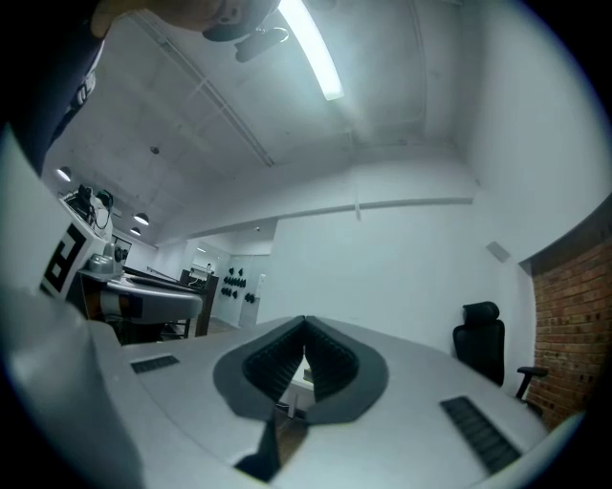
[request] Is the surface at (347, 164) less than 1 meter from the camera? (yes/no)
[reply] no
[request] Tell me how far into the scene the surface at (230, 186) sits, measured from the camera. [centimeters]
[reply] The camera is 293.4 centimeters from the surface at (230, 186).
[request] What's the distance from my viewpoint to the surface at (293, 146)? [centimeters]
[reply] The surface at (293, 146) sits about 216.8 centimeters away.
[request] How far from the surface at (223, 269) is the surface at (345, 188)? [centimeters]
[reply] Around 463.9 centimeters.
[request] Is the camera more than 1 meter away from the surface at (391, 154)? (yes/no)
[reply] yes
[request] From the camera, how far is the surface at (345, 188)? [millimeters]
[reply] Around 1594 millimeters.
